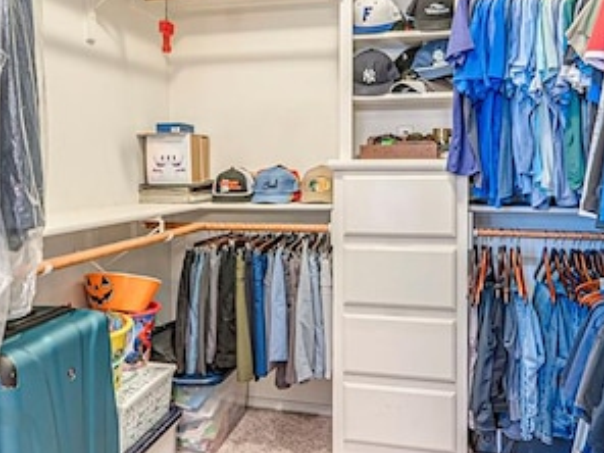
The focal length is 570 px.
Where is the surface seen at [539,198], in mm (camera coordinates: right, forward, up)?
(899, 2152, 111)

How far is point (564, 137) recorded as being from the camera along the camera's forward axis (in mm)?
2092

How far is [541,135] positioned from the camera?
2.12 m

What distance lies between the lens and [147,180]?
2.60 m

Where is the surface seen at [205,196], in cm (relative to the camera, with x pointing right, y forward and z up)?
(-46, 264, 15)

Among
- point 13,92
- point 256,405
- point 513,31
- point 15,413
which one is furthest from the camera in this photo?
point 256,405

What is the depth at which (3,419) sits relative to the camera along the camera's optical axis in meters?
1.36

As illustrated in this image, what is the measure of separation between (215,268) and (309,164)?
2.47 feet

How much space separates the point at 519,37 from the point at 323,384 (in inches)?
71.7

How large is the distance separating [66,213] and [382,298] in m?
1.26

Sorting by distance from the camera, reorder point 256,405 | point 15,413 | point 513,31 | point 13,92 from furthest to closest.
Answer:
point 256,405 > point 513,31 > point 15,413 > point 13,92

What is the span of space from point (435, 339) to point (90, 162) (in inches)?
61.4

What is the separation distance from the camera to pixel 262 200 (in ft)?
8.48

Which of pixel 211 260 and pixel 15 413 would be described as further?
pixel 211 260

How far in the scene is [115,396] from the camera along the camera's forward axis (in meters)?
1.80

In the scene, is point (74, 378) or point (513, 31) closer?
point (74, 378)

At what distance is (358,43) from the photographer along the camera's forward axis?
98.2 inches

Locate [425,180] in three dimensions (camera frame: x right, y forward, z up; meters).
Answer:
(0.49, 2.23, 0.19)

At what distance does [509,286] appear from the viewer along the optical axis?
89.9 inches

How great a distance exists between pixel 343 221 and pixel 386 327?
458mm

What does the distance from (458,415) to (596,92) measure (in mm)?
1313

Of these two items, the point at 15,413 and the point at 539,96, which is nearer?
the point at 15,413

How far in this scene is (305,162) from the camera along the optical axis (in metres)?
2.80
